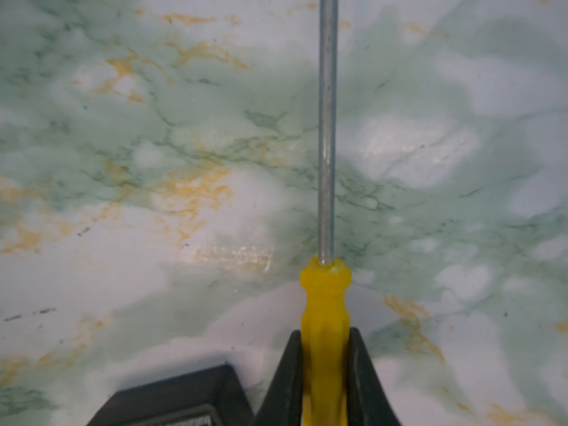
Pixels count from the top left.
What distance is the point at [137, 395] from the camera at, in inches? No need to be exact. about 5in
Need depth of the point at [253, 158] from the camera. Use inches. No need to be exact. about 4in
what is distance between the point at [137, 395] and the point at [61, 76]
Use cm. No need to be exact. about 12cm
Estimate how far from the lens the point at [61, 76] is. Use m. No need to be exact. about 0.09m
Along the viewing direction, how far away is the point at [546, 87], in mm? about 69mm
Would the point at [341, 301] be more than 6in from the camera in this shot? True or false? false
